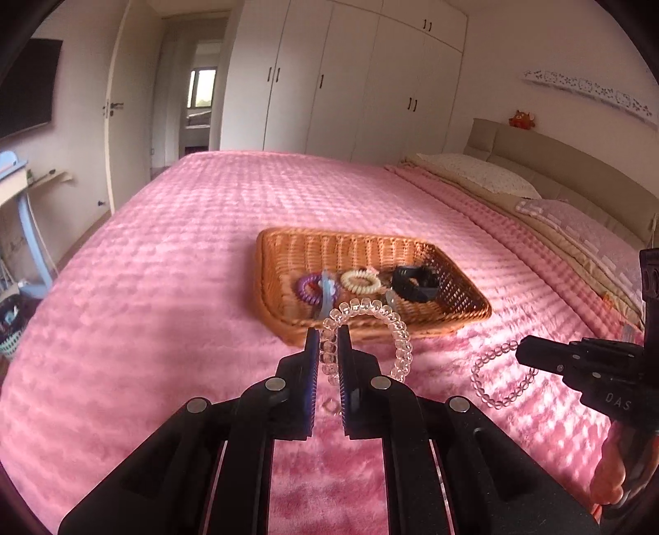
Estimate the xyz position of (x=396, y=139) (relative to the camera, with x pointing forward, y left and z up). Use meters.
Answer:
(2.053, -0.614, 1.223)

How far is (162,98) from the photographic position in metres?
2.343

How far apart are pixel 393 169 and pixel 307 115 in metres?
0.966

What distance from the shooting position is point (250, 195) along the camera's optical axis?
609mm

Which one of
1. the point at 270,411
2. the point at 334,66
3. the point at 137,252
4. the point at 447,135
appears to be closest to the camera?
the point at 270,411

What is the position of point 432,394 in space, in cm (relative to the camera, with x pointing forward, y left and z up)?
(23.1, -10.9, -13.0)

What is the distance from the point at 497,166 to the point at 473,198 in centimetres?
35.7

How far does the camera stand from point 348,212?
2.020ft

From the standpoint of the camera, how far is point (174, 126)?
2.702 meters

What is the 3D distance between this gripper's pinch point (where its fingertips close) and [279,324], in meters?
0.085

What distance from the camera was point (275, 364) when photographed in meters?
0.235

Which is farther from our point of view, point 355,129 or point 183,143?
point 183,143

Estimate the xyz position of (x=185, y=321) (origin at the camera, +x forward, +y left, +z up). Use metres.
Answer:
(0.251, 0.162, -0.055)

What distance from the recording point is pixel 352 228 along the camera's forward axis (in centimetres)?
54.1

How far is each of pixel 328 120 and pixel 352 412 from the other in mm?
2183

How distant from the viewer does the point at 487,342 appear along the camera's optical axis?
312 mm

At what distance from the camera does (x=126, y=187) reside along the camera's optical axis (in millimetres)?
1717

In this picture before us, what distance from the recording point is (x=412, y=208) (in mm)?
775

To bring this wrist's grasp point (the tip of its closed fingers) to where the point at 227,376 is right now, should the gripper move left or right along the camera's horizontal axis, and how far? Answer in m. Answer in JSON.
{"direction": "left", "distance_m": 0.095}

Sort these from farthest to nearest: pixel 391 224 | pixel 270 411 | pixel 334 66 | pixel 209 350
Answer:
pixel 334 66 → pixel 391 224 → pixel 209 350 → pixel 270 411

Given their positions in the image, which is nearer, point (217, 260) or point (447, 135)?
point (217, 260)

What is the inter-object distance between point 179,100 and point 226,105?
203.9cm

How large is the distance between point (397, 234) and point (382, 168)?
1.013 meters

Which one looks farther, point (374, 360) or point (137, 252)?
point (137, 252)

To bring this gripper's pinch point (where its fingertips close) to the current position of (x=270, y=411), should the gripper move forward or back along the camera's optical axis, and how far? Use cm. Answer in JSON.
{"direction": "back", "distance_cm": 6.2}

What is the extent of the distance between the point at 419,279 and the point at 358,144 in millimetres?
2002

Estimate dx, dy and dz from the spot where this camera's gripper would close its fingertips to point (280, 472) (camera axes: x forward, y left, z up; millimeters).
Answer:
(16, 37, -118)
